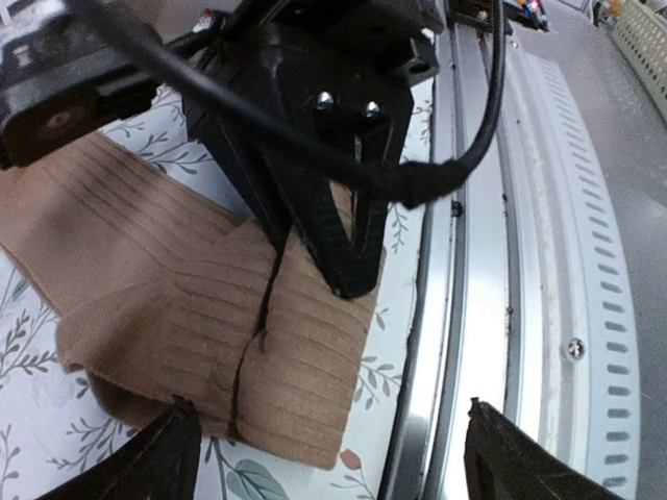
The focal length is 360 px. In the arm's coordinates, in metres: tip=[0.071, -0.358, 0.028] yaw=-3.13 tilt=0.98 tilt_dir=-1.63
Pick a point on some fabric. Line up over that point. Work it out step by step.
Fabric: at (153, 276)
Going straight down, the gripper lands at: (331, 424)
Offset right in the picture ≈ -0.068 m
Offset up in the picture ≈ 0.053 m
Picture right, in the arm's axes = (cos(yaw), sin(yaw)) = (cos(-3.13), sin(-3.13)) = (-1.000, -0.012)
Picture up, in the arm's axes = (-sin(yaw), cos(yaw)) = (0.012, -1.000)
Move = offset right * picture right + offset up * picture up = -0.068 * (-1.000, -0.012) + 0.053 * (0.012, -1.000) = (0.069, -0.052) m
Goal = tip + move = (0.071, -0.358) + (0.069, -0.052) = (0.140, -0.410) m
Length of the move = sqrt(0.069^2 + (-0.052)^2) = 0.086 m
Lined up to begin with (within 0.02 m)? 0.086 >= 0.02, so no
